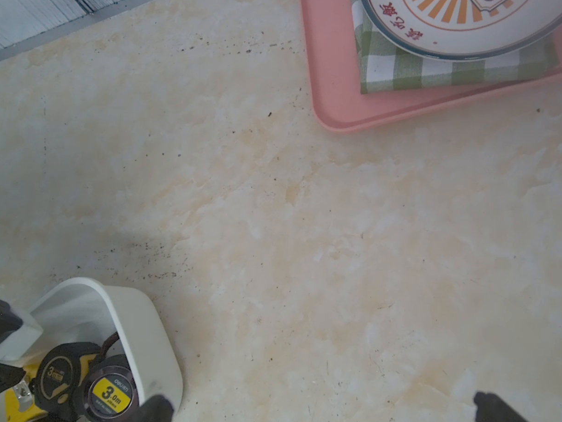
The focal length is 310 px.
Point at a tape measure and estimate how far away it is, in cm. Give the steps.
Position in the image: (64, 364)
Edges: (39, 365), (82, 382)
Size in the image = √((82 - 39)² + (382 - 365)²) = 46 px
Physical size ≈ 4.4 cm
Distance from the camera = focal length · physical size / size in the image = 310 · 4.4 / 46 = 29.7 cm
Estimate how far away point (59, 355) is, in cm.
29.8
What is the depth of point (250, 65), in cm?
34.7
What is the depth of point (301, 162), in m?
0.315
